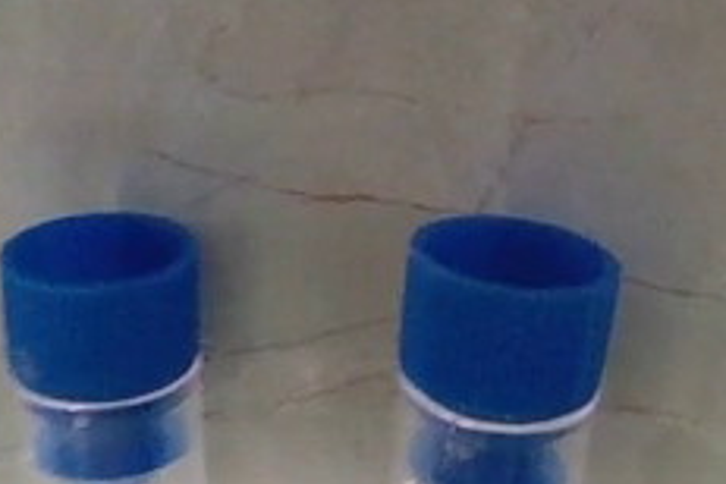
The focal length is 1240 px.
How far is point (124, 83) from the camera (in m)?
0.100
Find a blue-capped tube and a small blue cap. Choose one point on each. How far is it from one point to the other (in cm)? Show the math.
Blue-capped tube: at (507, 312), depth ~ 8.8 cm
Small blue cap: at (102, 322), depth ~ 9.3 cm
Gap in the image plane ~ 3.0 cm
Depth gap = 9.3 - 8.8 = 0.5 cm
Distance = sqrt(gap in the image plane**2 + depth gap**2) = sqrt(3.0**2 + 0.5**2) = 3.0 cm
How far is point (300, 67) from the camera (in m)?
0.096
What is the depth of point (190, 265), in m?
0.097
